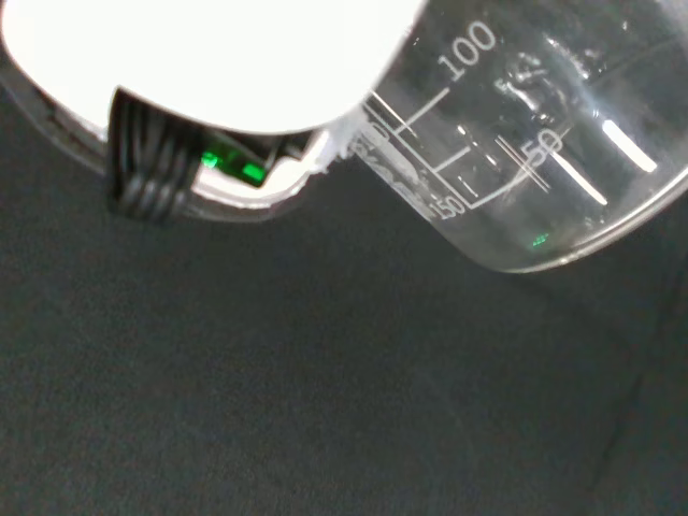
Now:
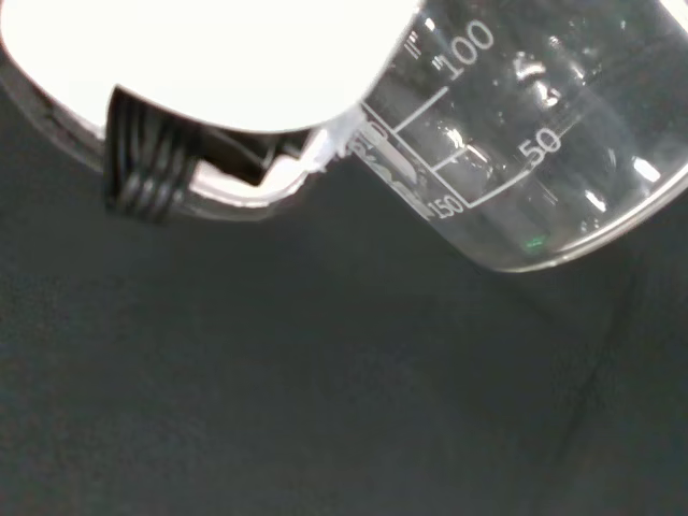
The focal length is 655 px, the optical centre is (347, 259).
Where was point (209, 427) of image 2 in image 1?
[205, 423]
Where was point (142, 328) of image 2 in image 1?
[134, 321]
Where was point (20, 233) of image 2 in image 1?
[13, 227]
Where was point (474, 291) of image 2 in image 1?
[490, 287]
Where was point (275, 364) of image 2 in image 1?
[274, 361]
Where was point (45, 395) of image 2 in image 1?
[38, 386]
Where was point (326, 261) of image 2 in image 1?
[325, 255]
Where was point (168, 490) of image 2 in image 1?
[163, 488]
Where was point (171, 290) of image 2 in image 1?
[163, 284]
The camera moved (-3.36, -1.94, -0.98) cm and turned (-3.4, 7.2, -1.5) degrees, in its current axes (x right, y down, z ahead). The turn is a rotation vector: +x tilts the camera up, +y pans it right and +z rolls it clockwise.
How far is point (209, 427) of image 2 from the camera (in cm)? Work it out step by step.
In image 1: (205, 423)
Lens distortion: small
Corrected for the turn = (205, 423) rotated by (3.4, -7.2, 1.5) degrees = (115, 382)
Parallax in x = 115 - 209 = -94 px
Pixels from centre = 115 - 347 = -232 px
Depth = (focal length · move right - pixels from centre · move ahead) / parallax = (655 · (-3.36) - (-232) · (-0.98)) / (-94) = (-2200.8 - 227.36) / (-94) = -2428.16 / (-94) = 25.8 cm
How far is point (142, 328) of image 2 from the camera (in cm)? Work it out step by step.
In image 1: (134, 321)
Lens distortion: small
Corrected for the turn = (134, 321) rotated by (3.4, -7.2, 1.5) degrees = (38, 277)
Parallax in x = 38 - 142 = -104 px
Pixels from centre = 38 - 347 = -309 px
Depth = (focal length · move right - pixels from centre · move ahead) / parallax = (655 · (-3.36) - (-309) · (-0.98)) / (-104) = (-2200.8 - 302.82) / (-104) = -2503.62 / (-104) = 24.1 cm
